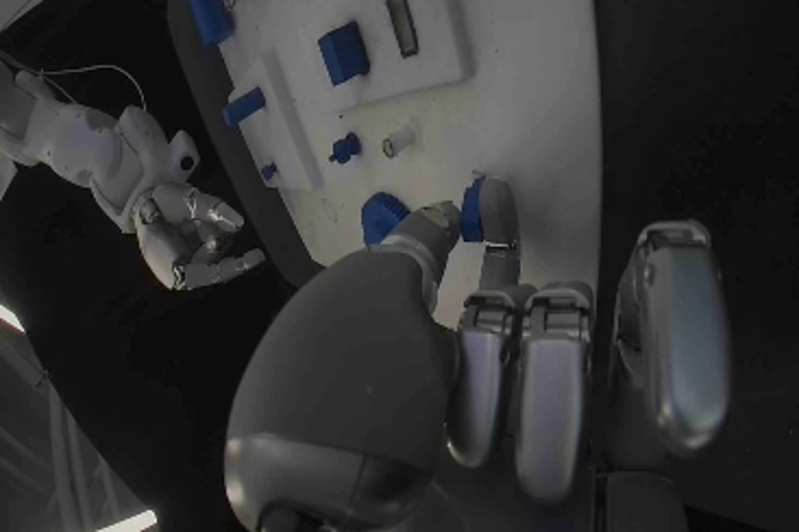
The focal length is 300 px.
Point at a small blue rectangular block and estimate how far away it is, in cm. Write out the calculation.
Location: (342, 49)
Endpoints: (336, 30), (352, 77)
Size in pixels = sqrt((352 - 336)**2 + (77 - 30)**2) = 50 px
Actual size ~ 2.1 cm
Depth = focal length * actual size / size in pixels = 300 * 2.1 / 50 = 12.6 cm
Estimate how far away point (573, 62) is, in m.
0.090
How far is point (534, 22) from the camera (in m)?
0.091
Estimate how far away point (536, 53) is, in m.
0.097
